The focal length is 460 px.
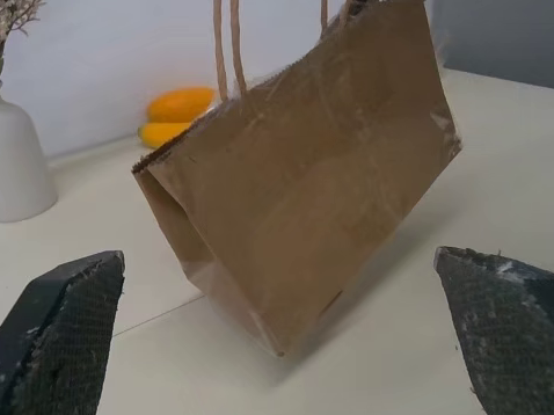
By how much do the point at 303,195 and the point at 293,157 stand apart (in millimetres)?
21

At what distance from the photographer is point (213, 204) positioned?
213 millimetres

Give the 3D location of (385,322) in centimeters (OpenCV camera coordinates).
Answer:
(7.3, 7.8, 31.2)

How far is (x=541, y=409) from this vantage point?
71mm

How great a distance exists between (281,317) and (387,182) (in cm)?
10.9

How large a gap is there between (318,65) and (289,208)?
0.258 feet

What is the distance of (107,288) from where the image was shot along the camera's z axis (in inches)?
3.60

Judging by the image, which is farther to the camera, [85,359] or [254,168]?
[254,168]

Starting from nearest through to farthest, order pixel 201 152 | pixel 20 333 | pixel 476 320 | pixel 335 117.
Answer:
pixel 20 333 < pixel 476 320 < pixel 201 152 < pixel 335 117

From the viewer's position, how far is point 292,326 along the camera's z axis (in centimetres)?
24.2

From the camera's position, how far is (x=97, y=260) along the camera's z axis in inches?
3.51

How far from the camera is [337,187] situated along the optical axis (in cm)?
26.2

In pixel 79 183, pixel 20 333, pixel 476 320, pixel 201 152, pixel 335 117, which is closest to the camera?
pixel 20 333

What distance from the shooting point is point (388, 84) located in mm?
286

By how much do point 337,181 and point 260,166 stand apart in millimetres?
54

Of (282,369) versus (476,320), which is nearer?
(476,320)

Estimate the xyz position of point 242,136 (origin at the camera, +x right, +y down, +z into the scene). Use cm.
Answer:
(-1.7, -3.4, 22.1)

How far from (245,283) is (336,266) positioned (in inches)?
2.42

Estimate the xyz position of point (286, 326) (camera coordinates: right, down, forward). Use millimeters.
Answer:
(5, 63, 240)

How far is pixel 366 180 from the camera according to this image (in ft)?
0.908

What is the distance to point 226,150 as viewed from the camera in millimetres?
216

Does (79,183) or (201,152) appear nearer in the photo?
(201,152)

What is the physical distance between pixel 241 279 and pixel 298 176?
6.3cm
